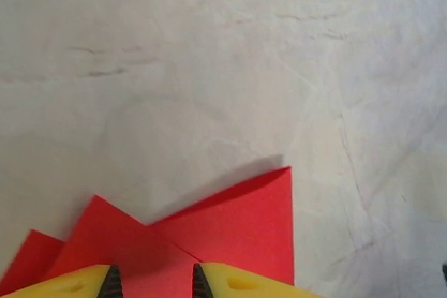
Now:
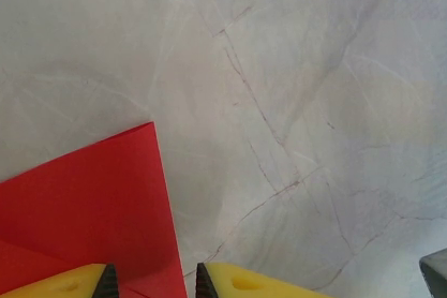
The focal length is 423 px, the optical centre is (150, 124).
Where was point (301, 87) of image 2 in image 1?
[387, 164]
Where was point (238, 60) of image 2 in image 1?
[347, 138]
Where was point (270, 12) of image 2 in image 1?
[375, 102]
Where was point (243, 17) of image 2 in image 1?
[356, 105]
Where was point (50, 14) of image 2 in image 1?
[238, 96]
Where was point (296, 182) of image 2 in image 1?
[371, 243]
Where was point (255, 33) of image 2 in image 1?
[362, 118]
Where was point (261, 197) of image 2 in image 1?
[344, 252]
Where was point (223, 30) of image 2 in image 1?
[341, 114]
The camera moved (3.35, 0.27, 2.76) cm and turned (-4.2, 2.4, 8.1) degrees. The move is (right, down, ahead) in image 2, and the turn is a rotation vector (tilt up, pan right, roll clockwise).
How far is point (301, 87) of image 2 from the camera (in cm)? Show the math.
Match in image 1: (387, 164)
Lens distortion: small
Corrected for the turn = (387, 164) rotated by (4.2, -2.4, -8.1) degrees = (365, 101)
Parallax in x = 365 − 301 = 64 px
Pixels from centre = 365 − 150 = 215 px
Depth = (focal length × move right − pixels from centre × move ahead) ÷ parallax = (423 × 3.35 − 215 × 2.76) ÷ 64 = (1417.05 − 593.4) ÷ 64 = 823.65 ÷ 64 = 12.9 cm
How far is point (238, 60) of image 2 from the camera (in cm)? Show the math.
Match in image 1: (347, 138)
Lens distortion: small
Corrected for the turn = (347, 138) rotated by (4.2, -2.4, -8.1) degrees = (324, 81)
Parallax in x = 324 − 238 = 86 px
Pixels from centre = 324 − 150 = 174 px
Depth = (focal length × move right − pixels from centre × move ahead) ÷ parallax = (423 × 3.35 − 174 × 2.76) ÷ 86 = (1417.05 − 480.24) ÷ 86 = 936.81 ÷ 86 = 10.9 cm
